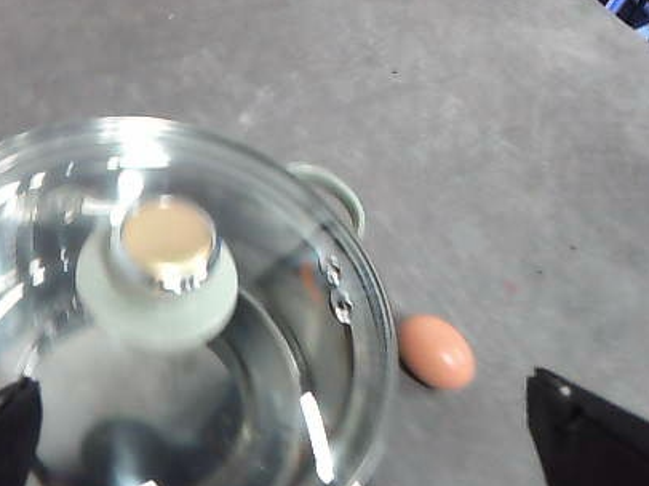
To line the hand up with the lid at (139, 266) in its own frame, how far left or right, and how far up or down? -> left 2.3 in / down 1.4 in
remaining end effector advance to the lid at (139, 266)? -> ~6.1 in
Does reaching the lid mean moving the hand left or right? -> left
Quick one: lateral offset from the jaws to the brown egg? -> right 4.1 in
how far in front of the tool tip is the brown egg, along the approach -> ~12.9 in
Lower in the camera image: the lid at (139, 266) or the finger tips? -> the finger tips
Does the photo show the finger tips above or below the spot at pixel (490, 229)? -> below
